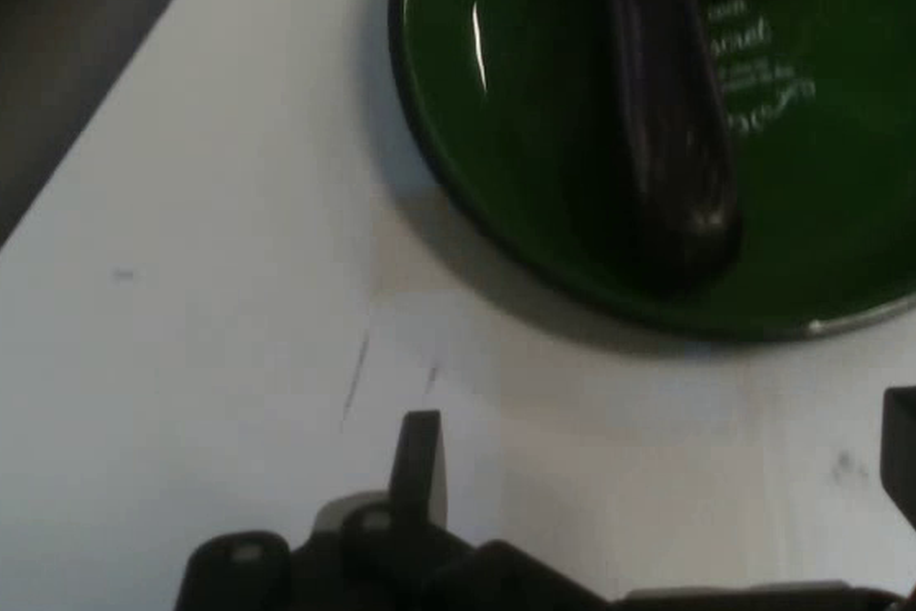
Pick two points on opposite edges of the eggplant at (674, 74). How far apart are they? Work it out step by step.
True size ≈ 3.0 cm
Opposite edges: (616, 82), (713, 70)
Size in pixels = √((713 − 616)² + (82 − 70)²) = 98 px
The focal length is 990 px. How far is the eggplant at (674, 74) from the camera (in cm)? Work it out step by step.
Depth = focal length × true size / size in pixels = 990 × 3.0 / 98 = 30.3 cm
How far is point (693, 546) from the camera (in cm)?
30.4
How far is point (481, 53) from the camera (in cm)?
34.9
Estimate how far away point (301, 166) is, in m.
0.34
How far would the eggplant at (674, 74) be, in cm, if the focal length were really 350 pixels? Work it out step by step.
Depth = focal length × true size / size in pixels = 350 × 3.0 / 98 = 10.7 cm
